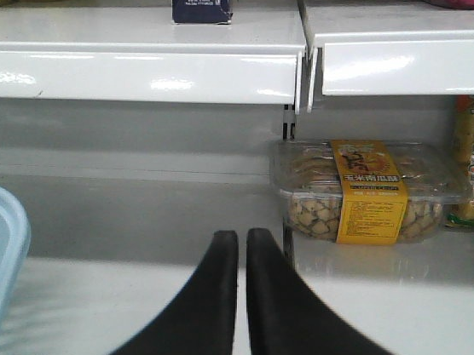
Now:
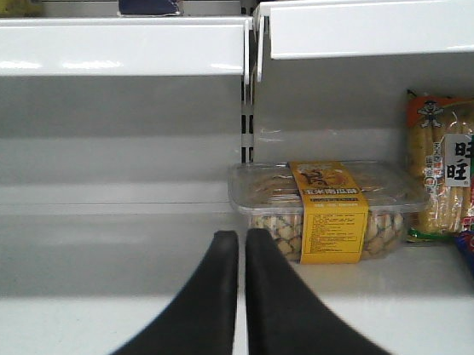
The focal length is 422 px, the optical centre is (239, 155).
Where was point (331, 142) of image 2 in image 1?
[374, 122]
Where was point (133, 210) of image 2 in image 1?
[178, 178]
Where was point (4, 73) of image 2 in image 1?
[73, 96]
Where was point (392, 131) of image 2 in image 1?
[441, 111]
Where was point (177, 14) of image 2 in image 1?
[229, 22]
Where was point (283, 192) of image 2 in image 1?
[323, 176]
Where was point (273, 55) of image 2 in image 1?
[324, 91]
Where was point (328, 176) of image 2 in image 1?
[369, 160]
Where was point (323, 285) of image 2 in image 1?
[357, 265]
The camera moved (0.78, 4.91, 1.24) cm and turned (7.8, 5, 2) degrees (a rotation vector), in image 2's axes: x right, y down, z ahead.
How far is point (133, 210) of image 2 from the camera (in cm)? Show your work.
Match in image 1: (178, 178)
Lens distortion: small
Corrected for the turn = (178, 178) rotated by (-7.8, -5, -2) degrees = (140, 240)
Disparity in y = 240 - 210 = 30 px
Pixels from centre = 240 - 155 = 85 px
Depth = (focal length * move down - pixels from centre * move ahead) / disparity = (422 * 4.91 - 85 * 1.24) / 30 = (2072.02 - 105.4) / 30 = 1966.62 / 30 = 65.6 cm
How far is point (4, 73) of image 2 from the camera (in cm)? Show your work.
Match in image 1: (73, 96)
Lens distortion: small
Corrected for the turn = (73, 96) rotated by (-7.8, -5, -2) degrees = (30, 159)
Disparity in y = 159 - 73 = 86 px
Pixels from centre = 159 - 155 = 4 px
Depth = (focal length * move down - pixels from centre * move ahead) / disparity = (422 * 4.91 - 4 * 1.24) / 86 = (2072.02 - 4.96) / 86 = 2067.06 / 86 = 24.0 cm
